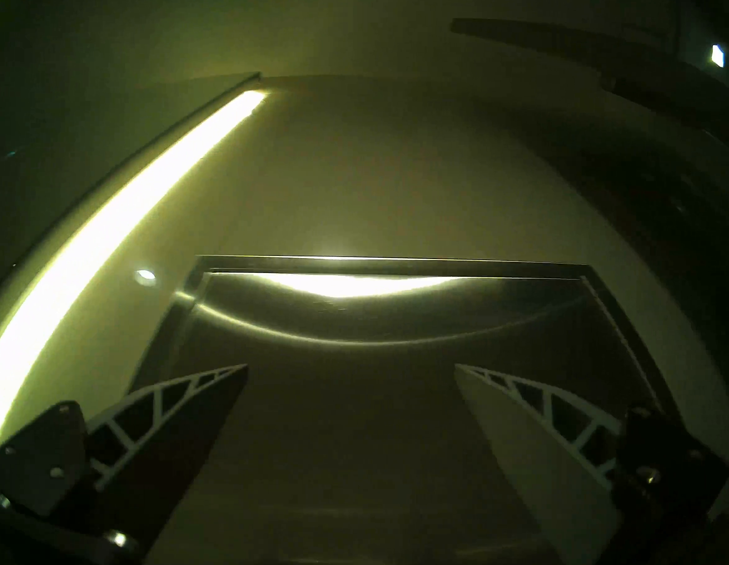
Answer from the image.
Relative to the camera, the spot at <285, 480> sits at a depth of 161 mm.
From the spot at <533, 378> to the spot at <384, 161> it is 420 mm.
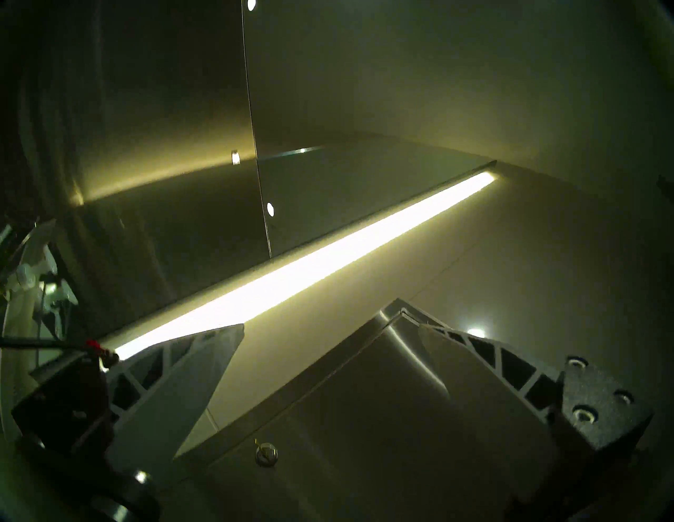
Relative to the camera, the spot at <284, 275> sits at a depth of 426 mm.
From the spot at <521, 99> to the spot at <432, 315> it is 1298 mm.
